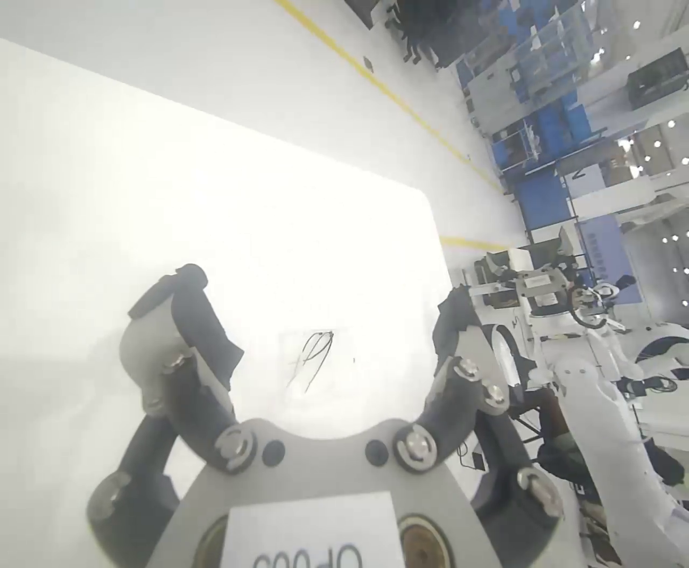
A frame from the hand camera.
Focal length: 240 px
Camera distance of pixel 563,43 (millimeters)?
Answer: Measured from the camera, pixel 563,43 is 3610 mm away.
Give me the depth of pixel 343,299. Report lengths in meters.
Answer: Pixel 343,299 has a depth from the camera of 0.424 m.
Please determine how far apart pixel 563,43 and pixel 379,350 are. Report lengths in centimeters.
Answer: Pixel 379,350 lies at a distance from pixel 563,43 of about 595.3 cm.
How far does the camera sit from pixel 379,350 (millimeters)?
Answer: Pixel 379,350 lies at roughly 458 mm from the camera.
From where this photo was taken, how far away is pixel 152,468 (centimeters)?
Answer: Pixel 152,468 lies at roughly 7.0 cm from the camera.
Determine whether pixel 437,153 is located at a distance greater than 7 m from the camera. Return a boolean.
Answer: false
